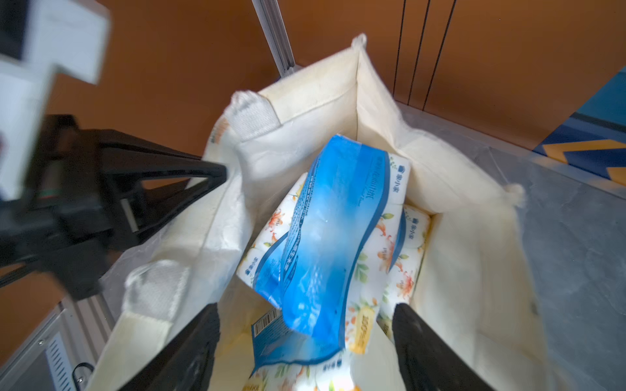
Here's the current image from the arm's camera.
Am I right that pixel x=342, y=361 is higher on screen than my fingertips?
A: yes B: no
B
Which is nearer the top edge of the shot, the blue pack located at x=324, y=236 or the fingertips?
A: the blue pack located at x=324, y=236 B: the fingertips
A
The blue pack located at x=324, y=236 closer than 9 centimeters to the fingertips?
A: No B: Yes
B
